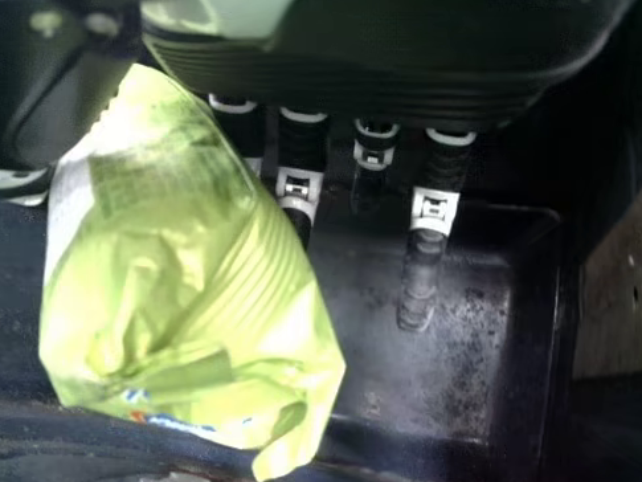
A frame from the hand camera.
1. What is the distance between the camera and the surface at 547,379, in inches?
10.7 in.
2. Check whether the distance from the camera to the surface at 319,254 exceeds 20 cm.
Yes.
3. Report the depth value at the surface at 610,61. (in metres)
0.156 m.
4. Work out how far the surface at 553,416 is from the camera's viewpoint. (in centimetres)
24.4 cm.
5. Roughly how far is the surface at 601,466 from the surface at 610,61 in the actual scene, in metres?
0.149 m.
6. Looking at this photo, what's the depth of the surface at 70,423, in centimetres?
25.5 cm.
